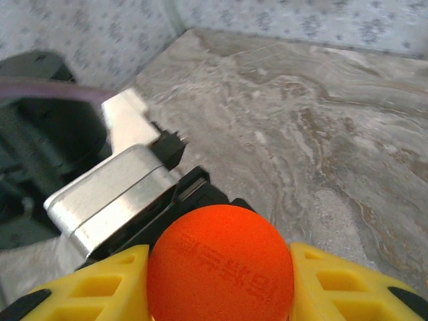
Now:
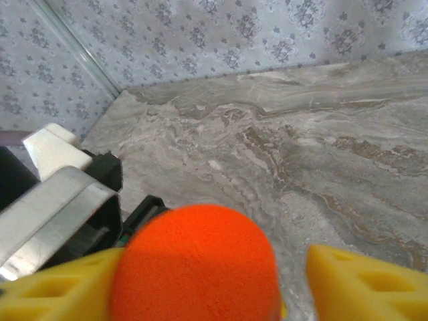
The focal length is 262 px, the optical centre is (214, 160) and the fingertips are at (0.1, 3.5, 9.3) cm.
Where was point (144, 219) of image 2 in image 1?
[190, 188]
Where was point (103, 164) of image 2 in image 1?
[168, 144]
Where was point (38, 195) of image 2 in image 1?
[110, 171]
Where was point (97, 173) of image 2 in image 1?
[162, 153]
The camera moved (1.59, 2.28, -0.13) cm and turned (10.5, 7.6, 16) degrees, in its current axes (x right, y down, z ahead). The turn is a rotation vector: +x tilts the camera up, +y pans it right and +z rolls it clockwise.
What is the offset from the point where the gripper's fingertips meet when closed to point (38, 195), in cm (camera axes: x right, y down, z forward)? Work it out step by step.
In image 1: (110, 171)
Lens distortion: small
With the camera's turn undone = (110, 171) rotated by (-10.5, -7.6, -16) degrees = (78, 259)
Parallax in y = 259 - 195 = 64 px
Pixels from centre = 259 - 160 = 99 px
Depth = (focal length × move down - pixels from centre × move ahead) / parallax = (262 × 2.28 - 99 × (-0.13)) / 64 = (597.36 - (-12.87)) / 64 = 610.23 / 64 = 9.5 cm
Right of the camera = (x - centre x) × depth / focal length = (38 - 214) × 9.5 / 262 = -6.4 cm
Down from the camera = (y - centre y) × depth / focal length = (195 - 160) × 9.5 / 262 = 1.3 cm
Offset = (right, down, depth) - fingertips = (-6.4, 1.3, 9.5) - (0.1, 3.5, 9.3) = (-6.5, -2.2, 0.2) cm
Is that point where the fingertips would close? no
